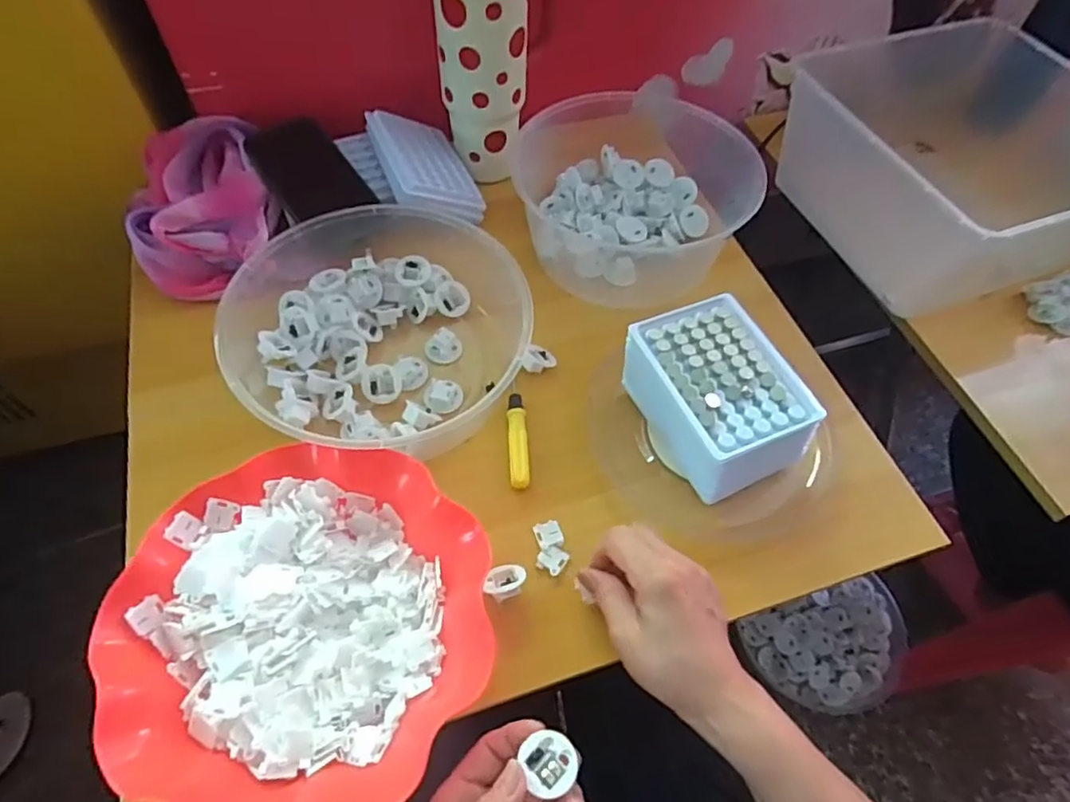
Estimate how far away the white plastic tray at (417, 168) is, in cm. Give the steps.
Opposite edges: (365, 112), (482, 221)
Physical size ≈ 16.2 cm
Size in pixels = √((482 − 365)² + (221 − 112)²) = 160 px
Focal length ≈ 620 px
Depth = focal length × physical size / size in pixels = 620 × 16.2 / 160 = 62.8 cm
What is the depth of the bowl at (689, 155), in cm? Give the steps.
Opposite edges: (512, 183), (767, 183)
Physical size ≈ 24.8 cm
Size in pixels = 767 − 512 = 255 px
Depth = focal length × physical size / size in pixels = 620 × 24.8 / 255 = 60.3 cm
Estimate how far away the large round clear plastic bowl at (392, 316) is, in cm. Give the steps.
Opposite edges: (213, 330), (534, 330)
Physical size ≈ 26.9 cm
Size in pixels = 534 − 213 = 321 px
Depth = focal length × physical size / size in pixels = 620 × 26.9 / 321 = 52.0 cm
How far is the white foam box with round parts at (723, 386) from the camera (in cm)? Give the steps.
Opposite edges: (673, 310), (760, 481)
Physical size ≈ 15.1 cm
Size in pixels = √((760 − 673)² + (481 − 310)²) = 192 px
Depth = focal length × physical size / size in pixels = 620 × 15.1 / 192 = 48.8 cm
